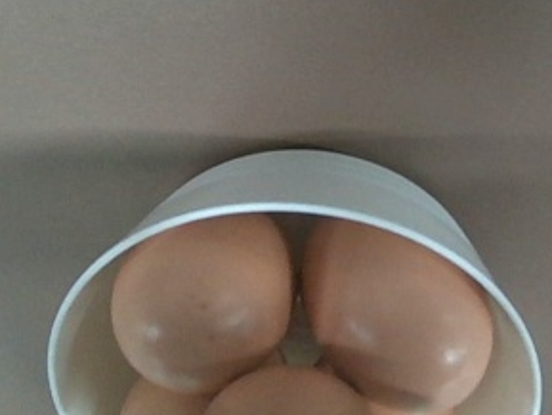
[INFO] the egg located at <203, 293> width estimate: 4.0 cm
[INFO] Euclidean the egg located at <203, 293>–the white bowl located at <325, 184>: 3.6 cm
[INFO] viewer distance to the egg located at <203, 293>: 15.6 cm
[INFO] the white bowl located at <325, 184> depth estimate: 16.8 cm
